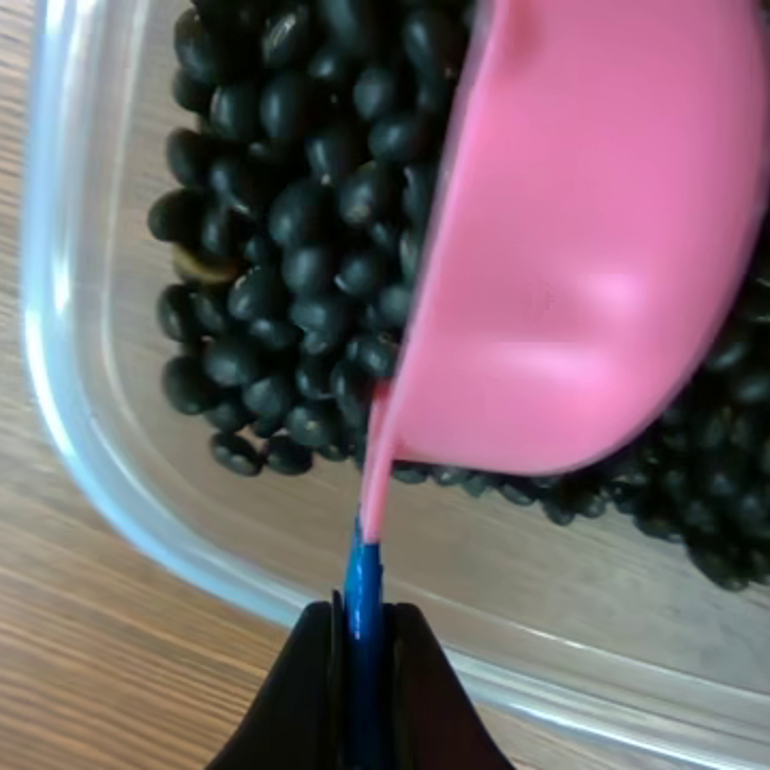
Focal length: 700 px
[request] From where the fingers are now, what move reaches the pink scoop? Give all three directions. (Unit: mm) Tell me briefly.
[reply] 32 mm right, 61 mm up and 23 mm forward in the gripper frame.
